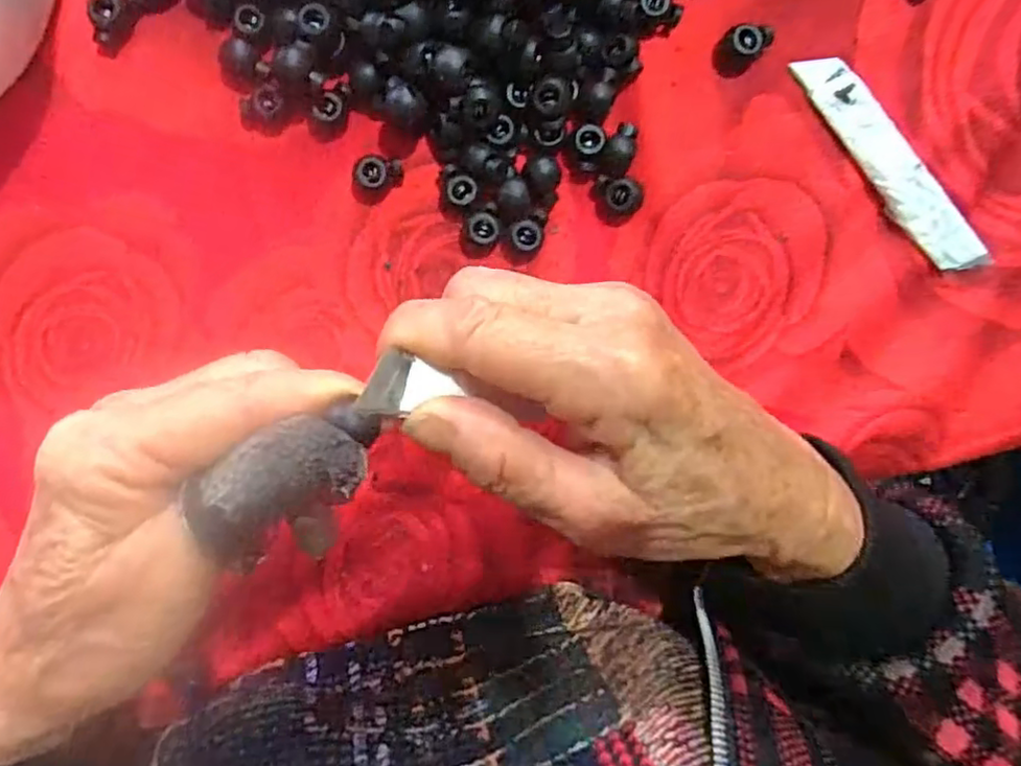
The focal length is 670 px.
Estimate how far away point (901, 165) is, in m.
0.26
